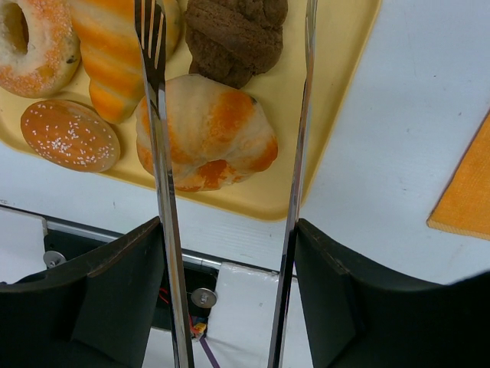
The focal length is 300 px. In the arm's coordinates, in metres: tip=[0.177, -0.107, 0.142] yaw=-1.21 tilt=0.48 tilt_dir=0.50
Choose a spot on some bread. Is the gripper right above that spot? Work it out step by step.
Bread: at (223, 141)
Going straight down, the gripper lands at: (243, 166)
Error right in the image ~ -0.012 m
Error up in the image ~ 0.024 m
Image right, in the arm's axes = (cos(yaw), sin(yaw)) = (cos(-1.21), sin(-1.21)) = (0.353, -0.936)
Image up, in the arm's axes = (-sin(yaw), cos(yaw)) = (0.936, 0.353)
Move = error right * image right + error up * image up = -0.012 * (0.353, -0.936) + 0.024 * (0.936, 0.353) = (0.018, 0.020) m
Goal = tip + move = (0.177, -0.107) + (0.018, 0.020) = (0.195, -0.087) m
Length of the move = sqrt(0.018**2 + 0.020**2) = 0.027 m
Lined up (within 0.02 m)? 0.027 >= 0.02, so no
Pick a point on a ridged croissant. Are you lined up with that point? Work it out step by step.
Ridged croissant: at (102, 22)
Going straight down, the gripper lands at: (243, 166)
Error right in the image ~ -0.094 m
Error up in the image ~ 0.097 m
Image right, in the arm's axes = (cos(yaw), sin(yaw)) = (cos(-1.21), sin(-1.21)) = (0.353, -0.936)
Image up, in the arm's axes = (-sin(yaw), cos(yaw)) = (0.936, 0.353)
Move = error right * image right + error up * image up = -0.094 * (0.353, -0.936) + 0.097 * (0.936, 0.353) = (0.058, 0.122) m
Goal = tip + move = (0.177, -0.107) + (0.058, 0.122) = (0.235, 0.015) m
Length of the move = sqrt(0.058**2 + 0.122**2) = 0.135 m
Lined up (within 0.02 m)? 0.135 >= 0.02, so no
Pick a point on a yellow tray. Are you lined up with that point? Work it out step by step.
Yellow tray: at (344, 21)
Going straight down, the gripper lands at: (243, 166)
Error right in the image ~ 0.072 m
Error up in the image ~ 0.102 m
Image right, in the arm's axes = (cos(yaw), sin(yaw)) = (cos(-1.21), sin(-1.21)) = (0.353, -0.936)
Image up, in the arm's axes = (-sin(yaw), cos(yaw)) = (0.936, 0.353)
Move = error right * image right + error up * image up = 0.072 * (0.353, -0.936) + 0.102 * (0.936, 0.353) = (0.121, -0.031) m
Goal = tip + move = (0.177, -0.107) + (0.121, -0.031) = (0.298, -0.138) m
Length of the move = sqrt(0.121**2 + (-0.031)**2) = 0.125 m
Lined up (within 0.02 m)? 0.125 >= 0.02, so no
